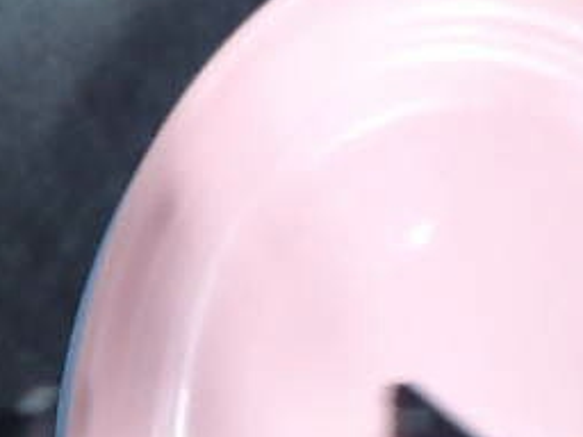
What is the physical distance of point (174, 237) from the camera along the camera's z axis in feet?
0.573

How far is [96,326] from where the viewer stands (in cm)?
15.5

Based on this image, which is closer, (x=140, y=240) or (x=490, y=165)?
(x=140, y=240)

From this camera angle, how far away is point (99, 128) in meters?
0.196

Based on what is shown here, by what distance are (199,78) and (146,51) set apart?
43mm

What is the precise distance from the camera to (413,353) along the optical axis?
0.689 feet

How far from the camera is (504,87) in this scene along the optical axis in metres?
0.224

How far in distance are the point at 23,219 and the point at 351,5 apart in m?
0.072

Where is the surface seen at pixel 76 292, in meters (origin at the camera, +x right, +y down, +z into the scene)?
(-0.040, 0.014, 0.189)

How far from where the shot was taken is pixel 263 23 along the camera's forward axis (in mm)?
171

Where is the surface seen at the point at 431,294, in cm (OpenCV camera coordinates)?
(2.8, 1.5, 21.4)

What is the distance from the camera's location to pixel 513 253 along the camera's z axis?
0.737ft

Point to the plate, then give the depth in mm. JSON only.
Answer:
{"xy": [219, 401], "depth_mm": 188}

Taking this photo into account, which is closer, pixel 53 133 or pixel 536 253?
pixel 53 133

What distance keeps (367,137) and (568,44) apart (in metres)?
0.052

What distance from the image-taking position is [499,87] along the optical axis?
0.224 metres

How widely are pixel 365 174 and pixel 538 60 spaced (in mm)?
49

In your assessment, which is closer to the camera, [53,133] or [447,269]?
[53,133]
